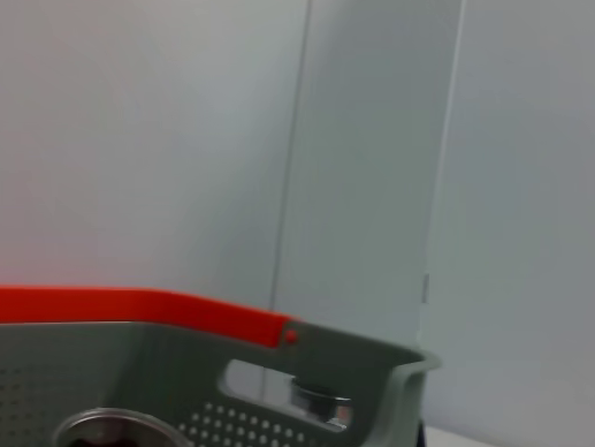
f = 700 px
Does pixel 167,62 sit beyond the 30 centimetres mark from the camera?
Yes
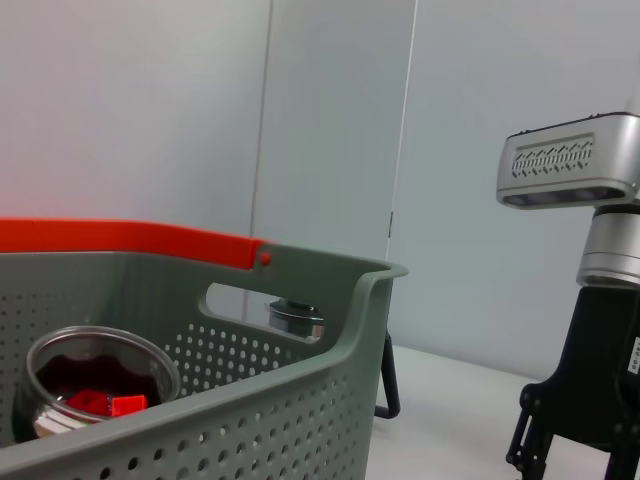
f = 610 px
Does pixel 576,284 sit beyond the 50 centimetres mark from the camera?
Yes
